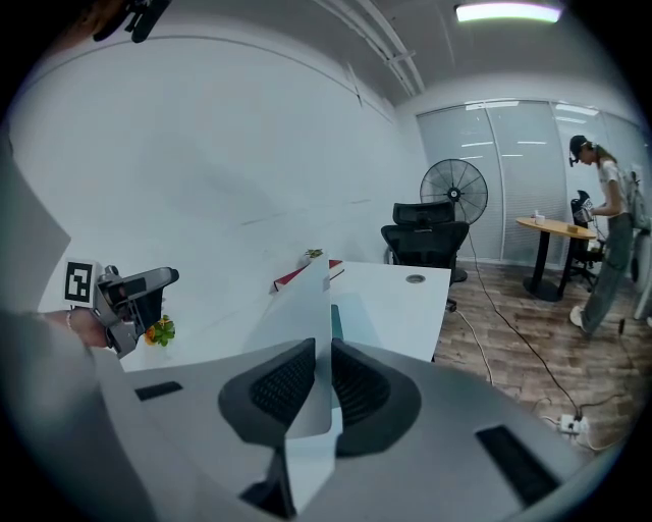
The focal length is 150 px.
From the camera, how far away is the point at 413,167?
6.382ft

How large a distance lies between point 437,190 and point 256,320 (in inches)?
81.18

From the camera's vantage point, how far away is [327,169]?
81.2 centimetres

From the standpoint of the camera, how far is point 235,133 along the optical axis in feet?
1.48

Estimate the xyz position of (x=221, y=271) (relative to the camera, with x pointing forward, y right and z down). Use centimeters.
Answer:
(49.1, -37.2, 2.8)

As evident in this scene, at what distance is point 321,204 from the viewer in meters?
0.80

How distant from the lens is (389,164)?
1.44 meters

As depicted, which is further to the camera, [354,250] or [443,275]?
[354,250]

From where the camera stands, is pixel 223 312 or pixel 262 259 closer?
pixel 223 312

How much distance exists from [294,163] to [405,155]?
2.18m

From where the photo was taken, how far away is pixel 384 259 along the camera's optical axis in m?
1.39

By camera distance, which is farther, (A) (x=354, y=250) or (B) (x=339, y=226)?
(A) (x=354, y=250)

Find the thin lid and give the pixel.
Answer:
(311, 307)

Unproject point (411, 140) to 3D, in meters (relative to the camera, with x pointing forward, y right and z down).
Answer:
(1.776, 1.303, -1.880)

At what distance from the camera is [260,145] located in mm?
533

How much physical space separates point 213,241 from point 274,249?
24.5 cm

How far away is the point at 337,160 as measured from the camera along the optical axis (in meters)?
0.87

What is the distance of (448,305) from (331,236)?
4.242ft
